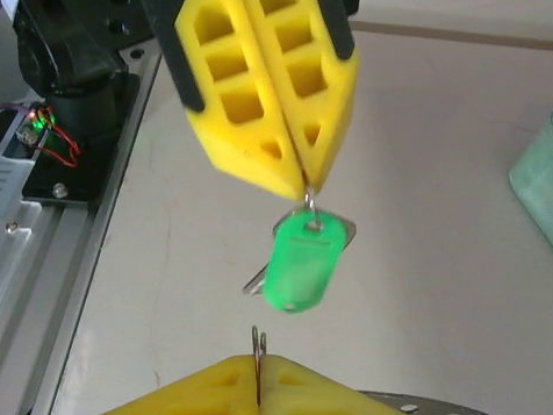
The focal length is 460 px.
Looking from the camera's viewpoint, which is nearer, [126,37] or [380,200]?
[126,37]

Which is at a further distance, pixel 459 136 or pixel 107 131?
pixel 459 136

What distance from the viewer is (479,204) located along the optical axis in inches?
18.14

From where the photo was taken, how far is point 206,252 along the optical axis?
1.260ft

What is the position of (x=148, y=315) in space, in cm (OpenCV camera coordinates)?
(-9.8, 8.2, 34.1)

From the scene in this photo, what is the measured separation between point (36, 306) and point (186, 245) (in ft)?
0.409

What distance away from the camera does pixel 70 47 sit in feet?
1.143

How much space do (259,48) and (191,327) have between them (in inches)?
10.19

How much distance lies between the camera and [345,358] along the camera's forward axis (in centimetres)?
33.9

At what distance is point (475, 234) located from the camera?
0.434 metres

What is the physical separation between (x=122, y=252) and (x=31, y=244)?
0.076m

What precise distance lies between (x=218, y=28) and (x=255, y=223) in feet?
0.944

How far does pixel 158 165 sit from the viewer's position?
444mm

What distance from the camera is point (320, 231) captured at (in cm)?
12.9

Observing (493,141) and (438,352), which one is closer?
(438,352)

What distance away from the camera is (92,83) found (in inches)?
14.95

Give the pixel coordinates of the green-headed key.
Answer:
(301, 264)

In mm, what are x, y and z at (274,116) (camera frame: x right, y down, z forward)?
(-1, -25, 125)
